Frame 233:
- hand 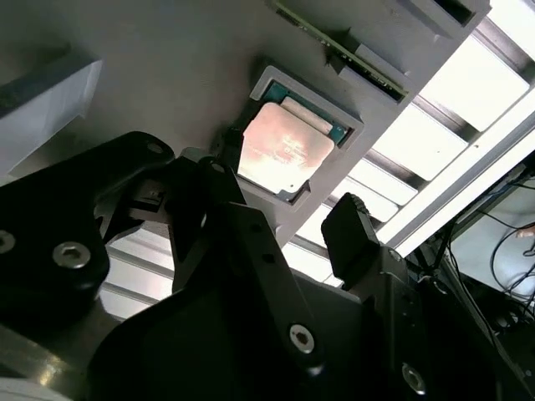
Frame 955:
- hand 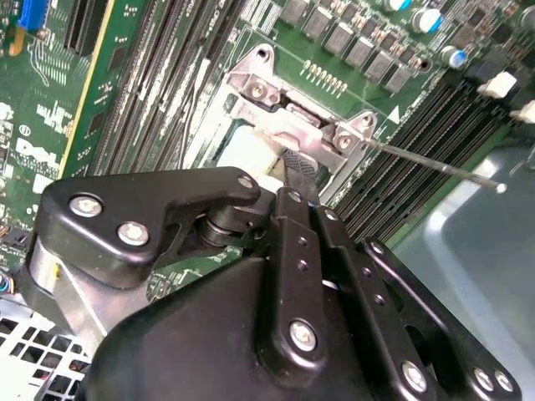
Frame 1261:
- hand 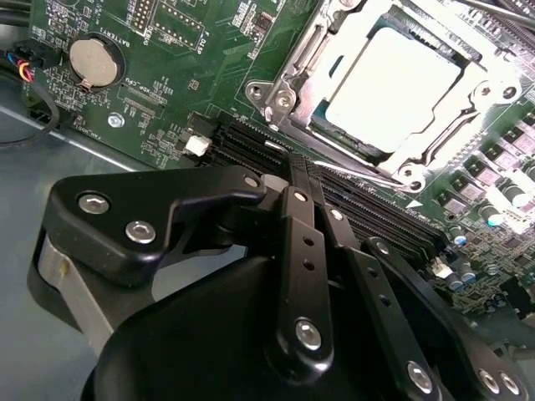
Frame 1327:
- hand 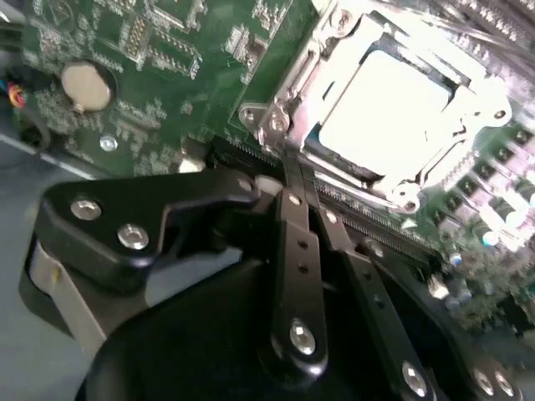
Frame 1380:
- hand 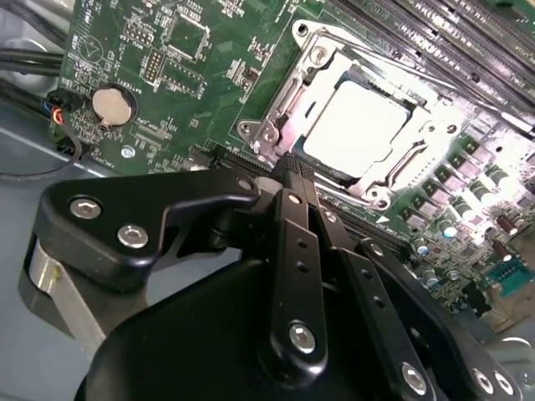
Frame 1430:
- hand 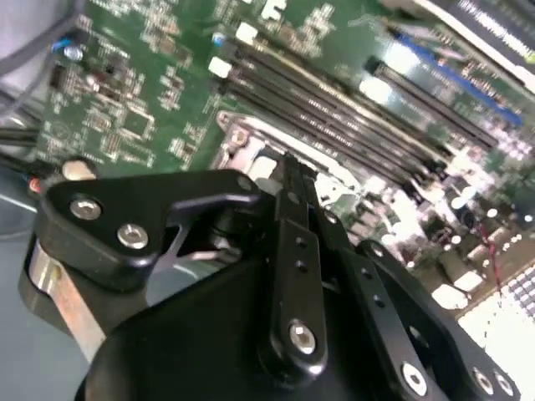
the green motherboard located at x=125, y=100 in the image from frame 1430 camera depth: 19.3 cm
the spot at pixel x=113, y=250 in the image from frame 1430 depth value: 6.7 cm
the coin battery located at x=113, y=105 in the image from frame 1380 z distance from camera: 17.0 cm
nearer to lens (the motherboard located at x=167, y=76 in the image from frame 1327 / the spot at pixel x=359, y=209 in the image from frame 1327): The motherboard located at x=167, y=76 in the image from frame 1327
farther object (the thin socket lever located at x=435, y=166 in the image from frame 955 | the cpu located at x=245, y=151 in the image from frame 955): The cpu
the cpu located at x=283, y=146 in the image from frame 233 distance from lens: 16.8 cm
